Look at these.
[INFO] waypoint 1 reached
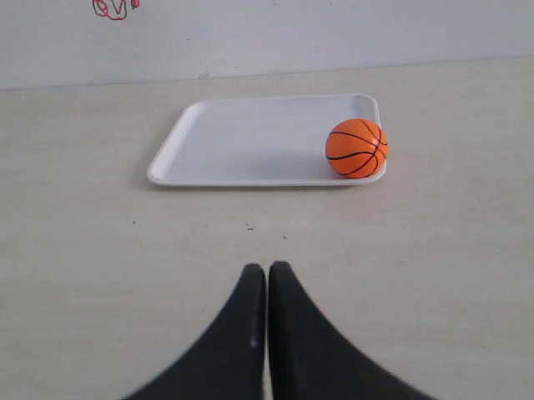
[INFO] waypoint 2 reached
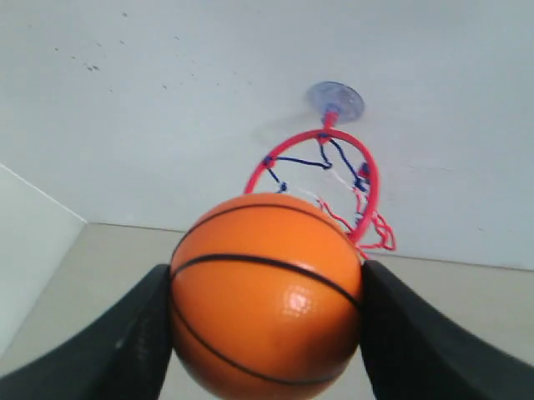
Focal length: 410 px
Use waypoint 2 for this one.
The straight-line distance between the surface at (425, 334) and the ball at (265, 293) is 3.5 cm.
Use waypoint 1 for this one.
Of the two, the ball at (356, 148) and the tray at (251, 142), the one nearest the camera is the ball.
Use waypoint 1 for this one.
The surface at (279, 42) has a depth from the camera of 63.3 cm.
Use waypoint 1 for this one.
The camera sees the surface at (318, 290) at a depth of 31.9 cm.
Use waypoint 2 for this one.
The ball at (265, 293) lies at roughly 9.5 cm from the camera.
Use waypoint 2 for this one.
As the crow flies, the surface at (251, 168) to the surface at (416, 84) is 20.8 cm.
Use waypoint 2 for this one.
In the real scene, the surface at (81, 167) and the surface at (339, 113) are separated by 47.1 cm, point to point.
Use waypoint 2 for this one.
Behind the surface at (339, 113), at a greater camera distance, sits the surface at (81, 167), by 32.9 cm.
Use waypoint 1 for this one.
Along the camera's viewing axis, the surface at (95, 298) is 34.1 cm out.
